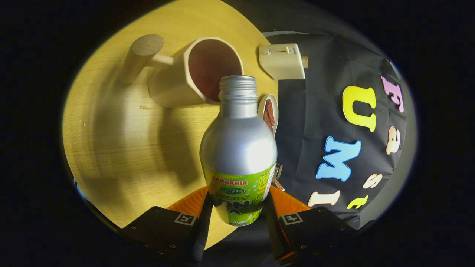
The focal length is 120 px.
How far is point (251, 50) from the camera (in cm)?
37.0
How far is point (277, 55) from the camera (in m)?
0.335
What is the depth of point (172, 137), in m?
0.186
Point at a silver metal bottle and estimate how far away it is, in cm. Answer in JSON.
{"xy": [238, 148], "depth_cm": 7.5}
